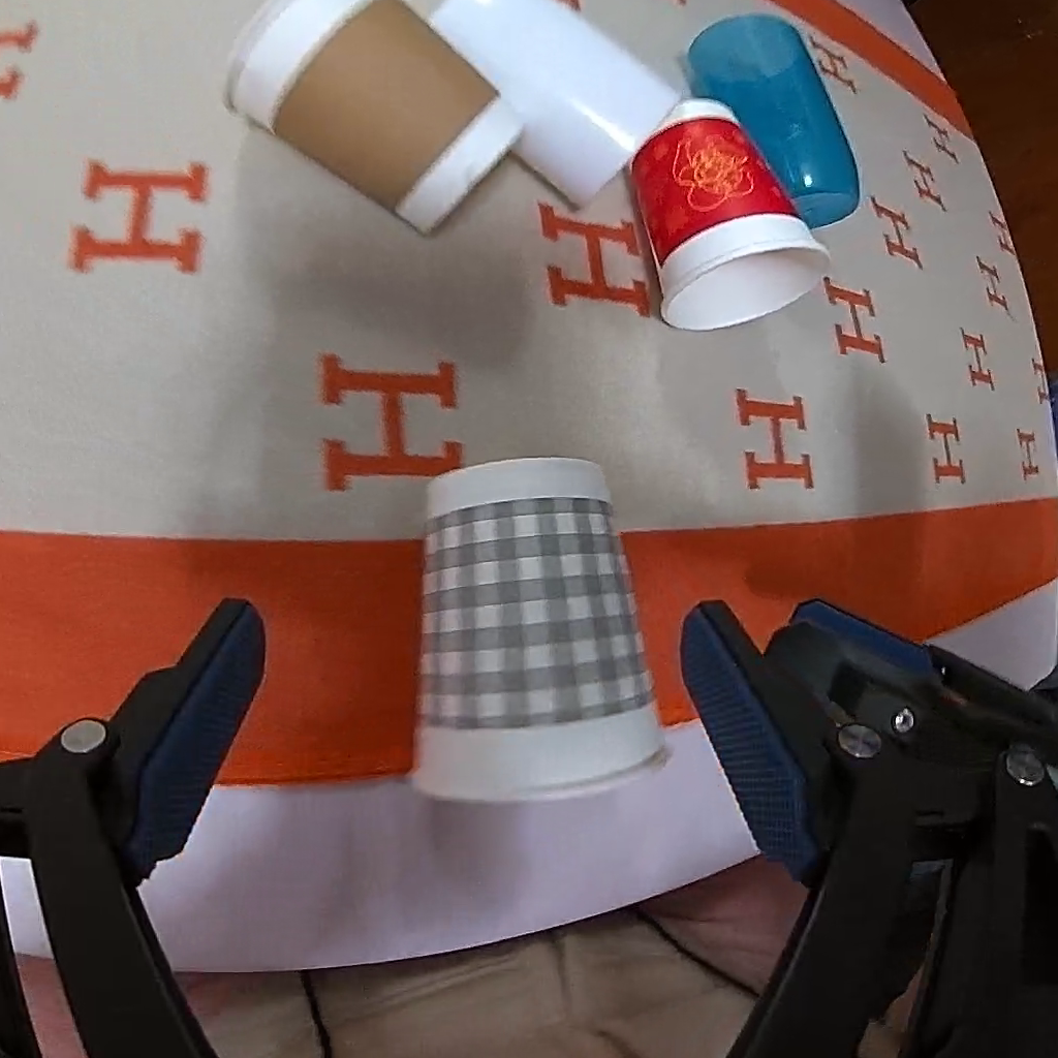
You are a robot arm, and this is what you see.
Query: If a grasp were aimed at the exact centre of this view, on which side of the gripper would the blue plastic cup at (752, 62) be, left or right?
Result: Right
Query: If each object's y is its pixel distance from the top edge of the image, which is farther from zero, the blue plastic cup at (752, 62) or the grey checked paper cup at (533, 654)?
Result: The grey checked paper cup
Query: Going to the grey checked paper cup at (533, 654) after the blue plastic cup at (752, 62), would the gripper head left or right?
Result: Left
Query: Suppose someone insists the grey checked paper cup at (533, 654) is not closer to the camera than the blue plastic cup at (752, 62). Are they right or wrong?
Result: Wrong
